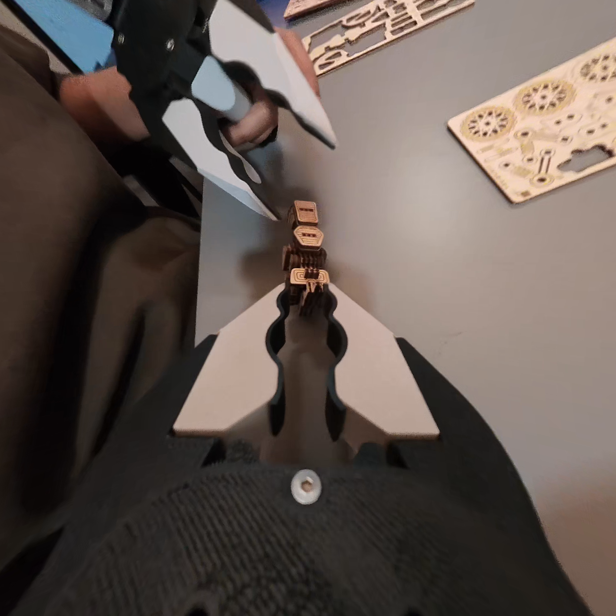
[request] From the camera, how far is the wooden model at (305, 253) in centimetres? Round it. Answer in a sentence.
[reply] In this image, the depth of the wooden model at (305, 253) is roughly 16 cm.
[request] What is the distance between the camera and the table at (433, 283) in centimetres? Round it. Answer in a sentence.
[reply] From where the picture was taken, the table at (433, 283) is about 16 cm away.
[request] Now find how far pixel (379, 149) is from the wooden model at (305, 253). [centimetres] Round it. Answer in a sentence.
[reply] The Euclidean distance from the wooden model at (305, 253) to pixel (379, 149) measures 13 cm.
[request] If I drew a straight line from the table at (433, 283) to pixel (216, 421), how long would it be in centimetres? Round it. Answer in a sentence.
[reply] The Euclidean distance from the table at (433, 283) to pixel (216, 421) measures 15 cm.
[request] Is pixel (154, 390) less than 5 cm out from the lens? Answer yes or no.
[reply] no
[request] which one is more distant pixel (398, 247) or pixel (215, 192)
Answer in a sentence.
[reply] Between pixel (398, 247) and pixel (215, 192), the more distant from the lens is pixel (215, 192).
